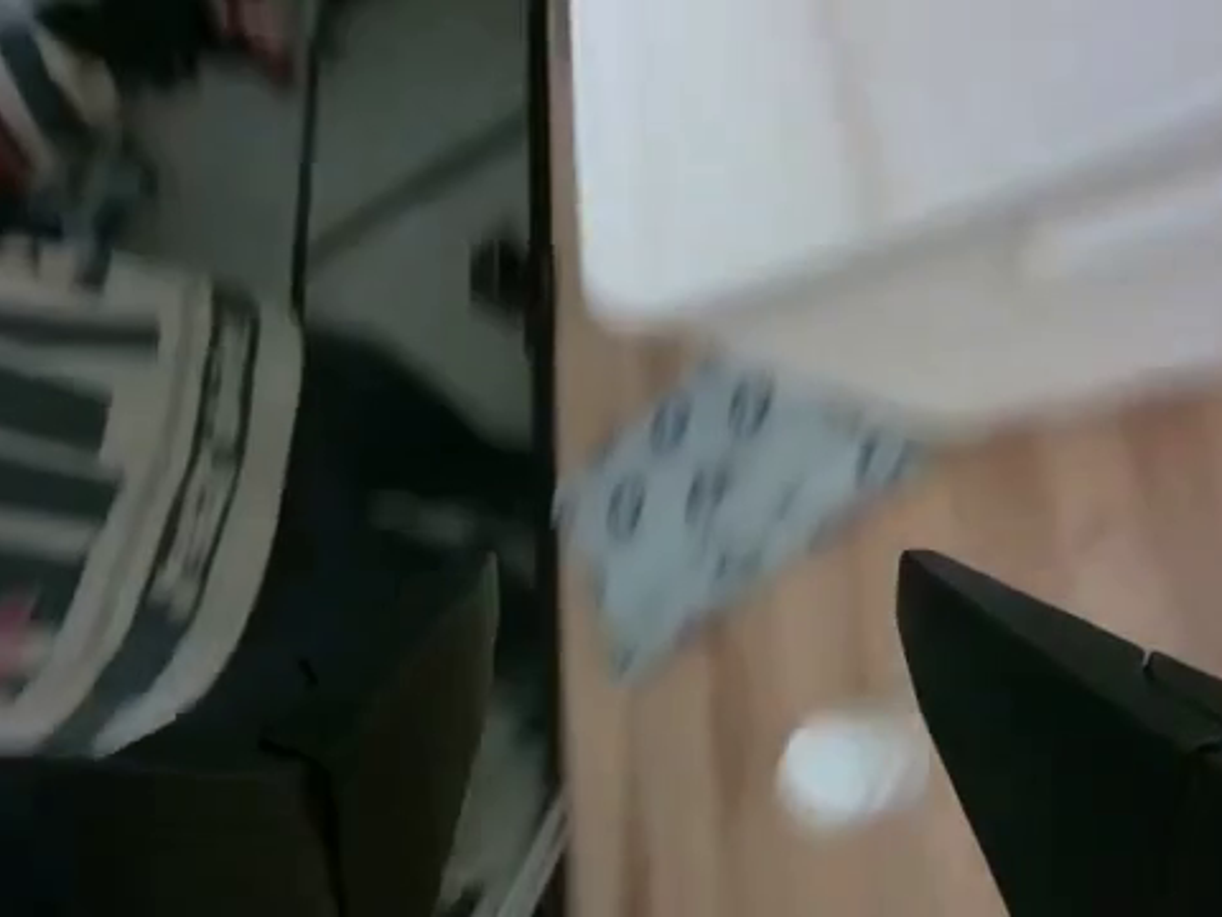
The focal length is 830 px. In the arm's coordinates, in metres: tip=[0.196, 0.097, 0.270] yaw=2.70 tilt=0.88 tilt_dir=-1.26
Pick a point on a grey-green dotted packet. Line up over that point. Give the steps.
Grey-green dotted packet: pixel (719, 497)
Spot straight below the gripper: (1124, 641)
Error right in the image ≈ -0.177 m
Error up in the image ≈ 0.075 m
Image right, in the arm's axes = (cos(yaw), sin(yaw)) = (cos(2.70), sin(2.70)) = (-0.904, 0.427)
Image up, in the arm's axes = (-sin(yaw), cos(yaw)) = (-0.427, -0.904)
Move = error right · image right + error up · image up = -0.177 · (-0.904, 0.427) + 0.075 · (-0.427, -0.904) = (0.128, -0.143) m
New position = tip + move = (0.196, 0.097) + (0.128, -0.143) = (0.324, -0.046) m
Length of the move = √(0.128² + (-0.143)²) = 0.192 m
Lined up before the move (within 0.02 m)? 0.192 ≥ 0.02, so no
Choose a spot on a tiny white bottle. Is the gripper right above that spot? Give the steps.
Tiny white bottle: pixel (851, 760)
Spot straight below the gripper: (1124, 641)
Error right in the image ≈ -0.114 m
Error up in the image ≈ -0.051 m
Image right, in the arm's axes = (cos(yaw), sin(yaw)) = (cos(2.70), sin(2.70)) = (-0.904, 0.427)
Image up, in the arm's axes = (-sin(yaw), cos(yaw)) = (-0.427, -0.904)
Move = error right · image right + error up · image up = -0.114 · (-0.904, 0.427) + (-0.051) · (-0.427, -0.904) = (0.125, -0.003) m
New position = tip + move = (0.196, 0.097) + (0.125, -0.003) = (0.321, 0.094) m
Length of the move = √(0.125² + (-0.003)²) = 0.125 m
Lined up (within 0.02 m)? 0.125 ≥ 0.02, so no
